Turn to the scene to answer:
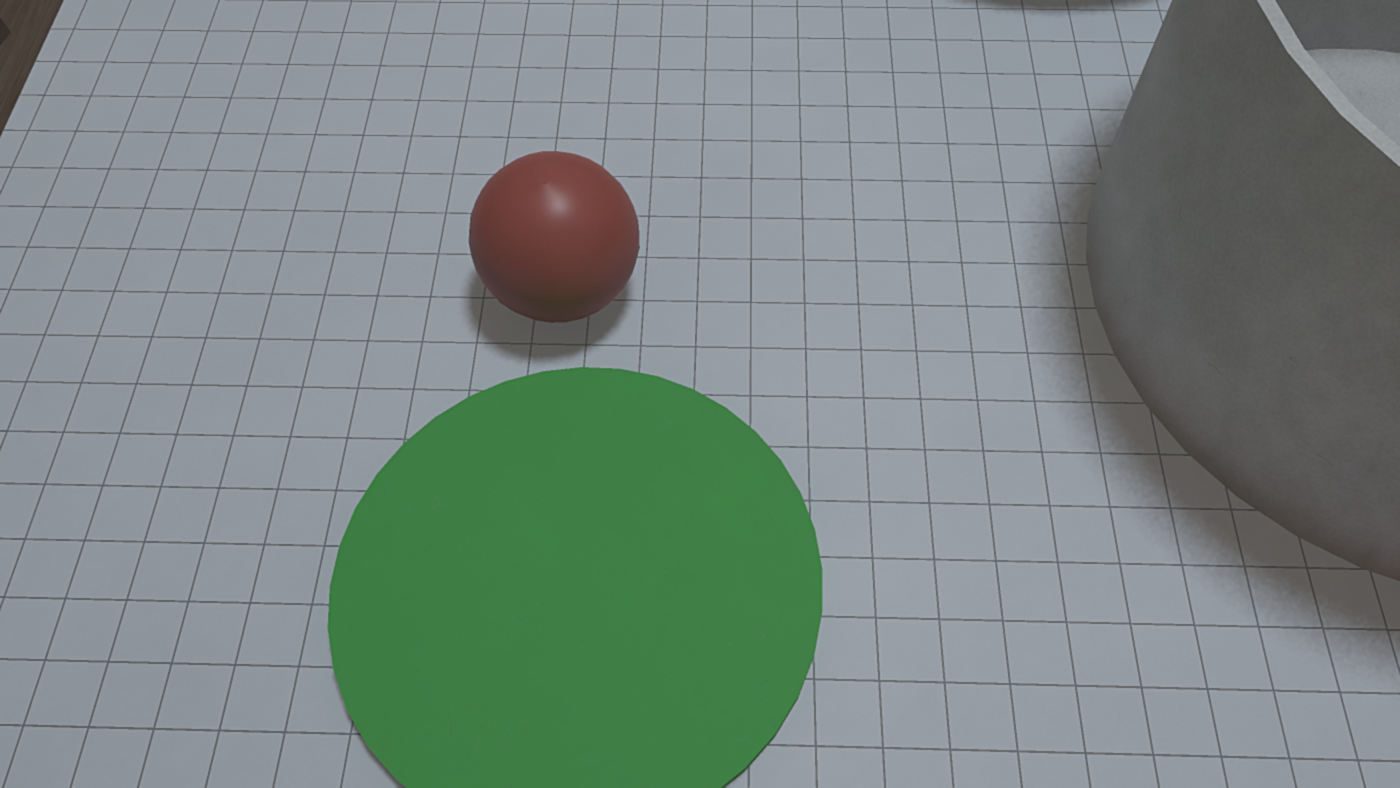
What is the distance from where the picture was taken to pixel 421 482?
0.240 m

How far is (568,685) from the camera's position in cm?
21.8

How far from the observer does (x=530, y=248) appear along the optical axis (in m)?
0.235

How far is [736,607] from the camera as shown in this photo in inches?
8.87

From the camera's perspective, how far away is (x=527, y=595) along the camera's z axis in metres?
0.227

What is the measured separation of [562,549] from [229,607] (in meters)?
0.072

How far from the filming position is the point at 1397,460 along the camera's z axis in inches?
7.92

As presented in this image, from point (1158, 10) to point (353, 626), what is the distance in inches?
10.99

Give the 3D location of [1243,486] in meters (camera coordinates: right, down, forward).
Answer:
(0.119, 0.020, 0.237)

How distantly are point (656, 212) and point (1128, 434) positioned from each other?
12.8cm

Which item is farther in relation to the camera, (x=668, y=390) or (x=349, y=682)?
(x=668, y=390)

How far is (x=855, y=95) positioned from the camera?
0.993 feet

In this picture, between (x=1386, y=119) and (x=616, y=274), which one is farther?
(x=1386, y=119)

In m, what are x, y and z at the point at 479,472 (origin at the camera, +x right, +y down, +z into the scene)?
(-0.049, 0.018, 0.241)

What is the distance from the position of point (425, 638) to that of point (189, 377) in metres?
0.093

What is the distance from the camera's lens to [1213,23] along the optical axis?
0.199m

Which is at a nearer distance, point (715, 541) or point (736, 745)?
point (736, 745)
